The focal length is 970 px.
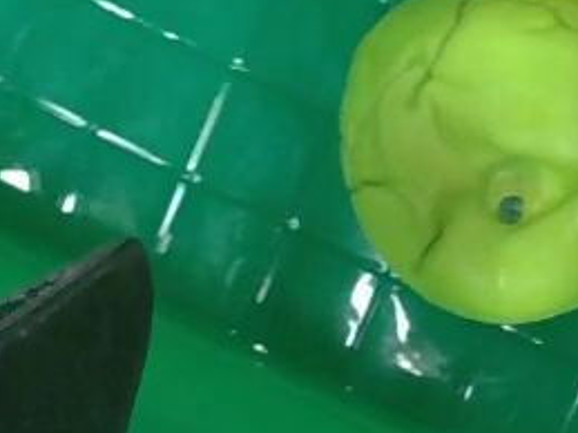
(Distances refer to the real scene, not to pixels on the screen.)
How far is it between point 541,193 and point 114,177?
0.116 metres

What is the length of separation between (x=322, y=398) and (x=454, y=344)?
0.033 meters

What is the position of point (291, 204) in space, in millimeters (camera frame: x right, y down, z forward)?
(1, -3, 226)

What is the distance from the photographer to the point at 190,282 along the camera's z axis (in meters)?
0.233

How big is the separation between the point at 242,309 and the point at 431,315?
4.4 cm

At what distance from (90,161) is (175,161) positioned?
0.066ft

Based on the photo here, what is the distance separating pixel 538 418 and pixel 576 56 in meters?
0.102

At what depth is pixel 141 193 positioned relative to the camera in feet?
0.766

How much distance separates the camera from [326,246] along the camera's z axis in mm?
225

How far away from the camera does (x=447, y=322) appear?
0.724 ft

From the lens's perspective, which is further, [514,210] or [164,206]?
[164,206]

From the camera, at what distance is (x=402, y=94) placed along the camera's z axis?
0.154 metres

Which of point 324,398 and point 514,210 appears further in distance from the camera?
point 324,398

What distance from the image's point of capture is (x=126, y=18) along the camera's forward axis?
9.05 inches

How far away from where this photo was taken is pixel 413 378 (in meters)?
0.224

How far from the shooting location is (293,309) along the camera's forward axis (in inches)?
9.00

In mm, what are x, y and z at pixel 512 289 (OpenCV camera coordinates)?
(37, 12, 159)

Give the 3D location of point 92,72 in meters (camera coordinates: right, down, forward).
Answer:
(-0.044, -0.034, 0.233)

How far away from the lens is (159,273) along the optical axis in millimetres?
235

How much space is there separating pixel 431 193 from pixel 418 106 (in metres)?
0.014
